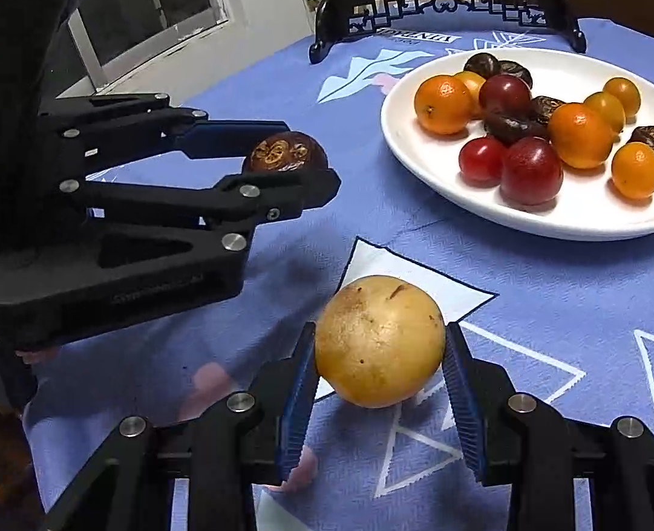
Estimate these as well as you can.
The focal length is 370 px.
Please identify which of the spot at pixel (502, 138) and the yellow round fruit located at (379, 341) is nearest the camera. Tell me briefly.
the yellow round fruit located at (379, 341)

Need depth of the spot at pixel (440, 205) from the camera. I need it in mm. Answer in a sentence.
That's 225 mm.

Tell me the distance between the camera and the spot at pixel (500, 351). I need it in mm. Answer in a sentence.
It's roughly 154 mm from the lens.

